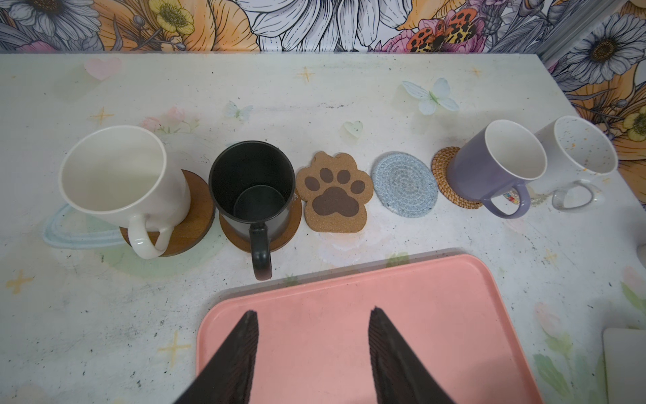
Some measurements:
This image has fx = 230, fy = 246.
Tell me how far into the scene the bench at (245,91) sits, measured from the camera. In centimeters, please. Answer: 38.8 centimeters.
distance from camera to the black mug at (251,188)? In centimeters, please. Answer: 30.2 centimeters.
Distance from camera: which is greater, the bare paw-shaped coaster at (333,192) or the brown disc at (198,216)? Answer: The bare paw-shaped coaster.
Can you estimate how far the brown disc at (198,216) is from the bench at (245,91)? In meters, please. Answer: 0.218 meters.
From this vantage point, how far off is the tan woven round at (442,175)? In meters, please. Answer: 0.373 meters.
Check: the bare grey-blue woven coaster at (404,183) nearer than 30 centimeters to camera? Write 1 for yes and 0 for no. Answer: 0
